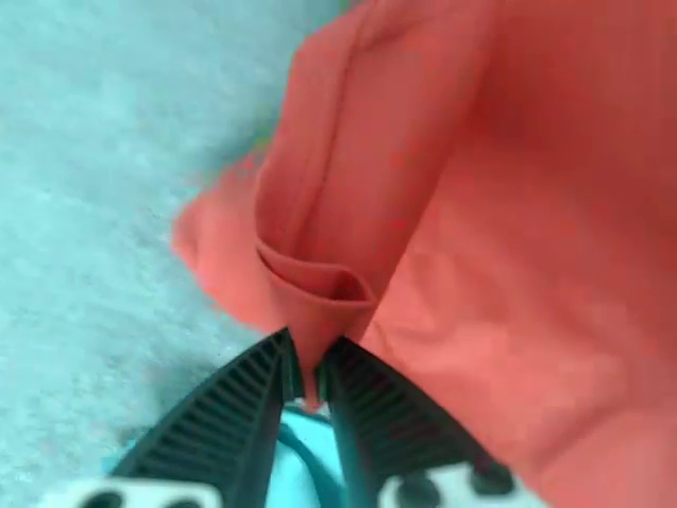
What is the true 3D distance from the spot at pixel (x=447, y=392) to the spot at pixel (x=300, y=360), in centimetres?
11.7 cm
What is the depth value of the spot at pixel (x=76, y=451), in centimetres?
30.3 cm
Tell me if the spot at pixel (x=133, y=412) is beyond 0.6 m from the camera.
no
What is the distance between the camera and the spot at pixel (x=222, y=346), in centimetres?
25.5 cm
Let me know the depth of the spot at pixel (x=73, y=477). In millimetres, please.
308 mm
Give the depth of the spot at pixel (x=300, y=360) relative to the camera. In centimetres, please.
12.3 cm
